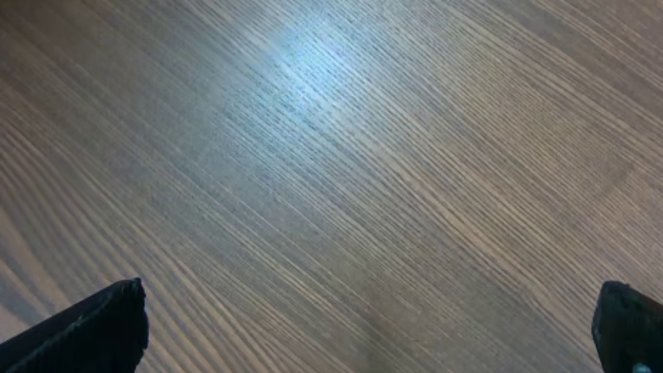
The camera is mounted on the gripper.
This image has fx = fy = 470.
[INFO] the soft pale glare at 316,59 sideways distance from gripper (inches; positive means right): -1.4
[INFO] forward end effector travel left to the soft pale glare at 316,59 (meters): 0.211
